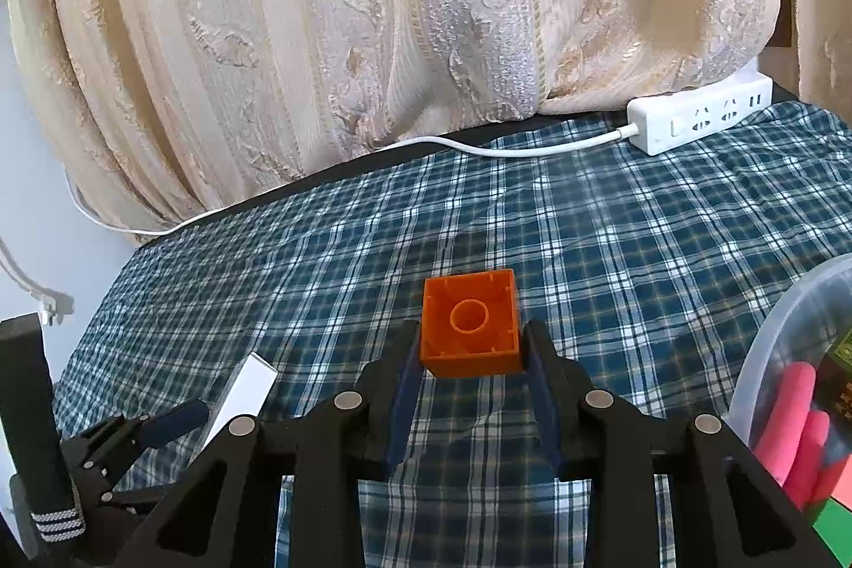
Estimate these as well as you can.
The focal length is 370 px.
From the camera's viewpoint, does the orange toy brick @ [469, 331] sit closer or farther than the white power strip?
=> closer
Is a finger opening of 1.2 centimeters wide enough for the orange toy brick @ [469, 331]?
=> no
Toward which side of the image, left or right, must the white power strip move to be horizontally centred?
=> left
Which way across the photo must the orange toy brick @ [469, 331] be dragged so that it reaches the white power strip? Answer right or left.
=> right
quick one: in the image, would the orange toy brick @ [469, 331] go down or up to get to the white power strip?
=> up
